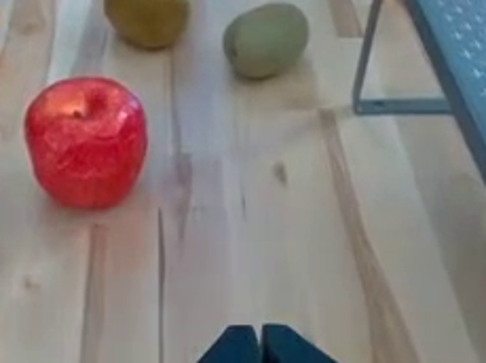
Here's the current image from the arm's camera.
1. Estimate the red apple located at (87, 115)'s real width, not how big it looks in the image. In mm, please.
70 millimeters
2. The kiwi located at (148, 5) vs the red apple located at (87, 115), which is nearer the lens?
the red apple
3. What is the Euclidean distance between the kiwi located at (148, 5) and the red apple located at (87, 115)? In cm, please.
17.3 centimeters
